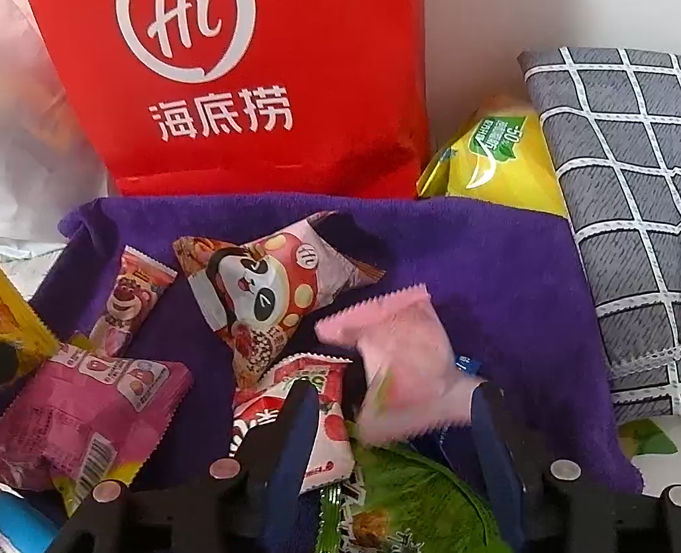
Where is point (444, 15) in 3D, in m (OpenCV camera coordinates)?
(0.066, -0.182, 0.235)

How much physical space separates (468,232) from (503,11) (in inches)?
6.54

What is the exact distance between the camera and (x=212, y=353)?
0.700 feet

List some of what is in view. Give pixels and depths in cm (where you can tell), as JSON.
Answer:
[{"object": "red-white lychee packet", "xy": [328, 434]}, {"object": "green packet", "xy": [401, 533], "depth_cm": 10.6}, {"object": "panda packet", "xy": [261, 288], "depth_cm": 17.9}, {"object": "magenta packet", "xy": [89, 420], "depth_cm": 14.2}, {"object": "pink packet", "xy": [407, 361], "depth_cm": 14.9}, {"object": "towel", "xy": [520, 288], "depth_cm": 18.3}]

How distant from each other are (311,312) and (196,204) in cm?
12.0

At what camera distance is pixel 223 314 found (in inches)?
7.55

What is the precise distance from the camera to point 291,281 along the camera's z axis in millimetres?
181

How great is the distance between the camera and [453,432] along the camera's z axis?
158 mm

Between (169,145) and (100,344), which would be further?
(169,145)

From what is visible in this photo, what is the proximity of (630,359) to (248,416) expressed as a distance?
16.5 centimetres

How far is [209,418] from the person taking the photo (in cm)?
18.9

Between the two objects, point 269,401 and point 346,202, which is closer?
point 269,401

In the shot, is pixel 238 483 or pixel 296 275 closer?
pixel 238 483

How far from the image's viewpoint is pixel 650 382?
0.440 feet

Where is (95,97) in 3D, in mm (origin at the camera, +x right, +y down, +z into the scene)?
(-163, -114, 212)

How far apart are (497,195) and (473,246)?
0.114 ft

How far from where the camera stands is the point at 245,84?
193 mm

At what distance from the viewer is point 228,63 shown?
0.184 m
